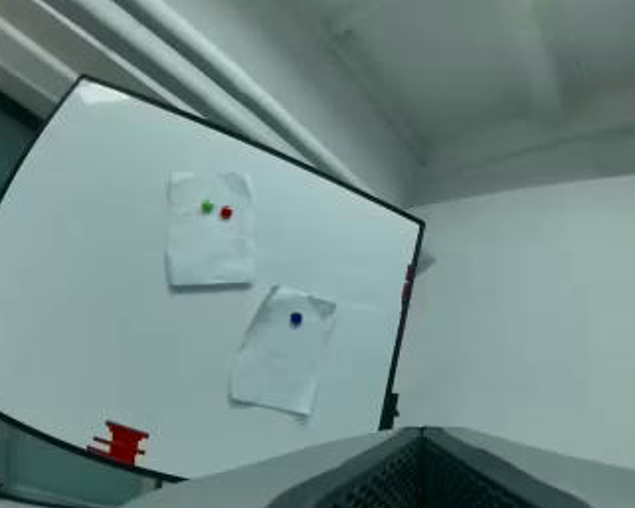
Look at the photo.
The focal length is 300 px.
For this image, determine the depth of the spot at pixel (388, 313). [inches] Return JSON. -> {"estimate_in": 34.8}
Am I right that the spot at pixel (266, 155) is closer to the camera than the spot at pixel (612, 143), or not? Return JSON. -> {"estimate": true}
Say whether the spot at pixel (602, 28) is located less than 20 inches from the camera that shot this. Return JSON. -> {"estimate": false}
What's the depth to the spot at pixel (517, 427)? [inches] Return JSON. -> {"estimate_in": 40.9}
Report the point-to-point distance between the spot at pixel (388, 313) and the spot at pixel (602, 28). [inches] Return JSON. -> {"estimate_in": 84.2}
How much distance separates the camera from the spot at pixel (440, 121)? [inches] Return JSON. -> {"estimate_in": 89.0}
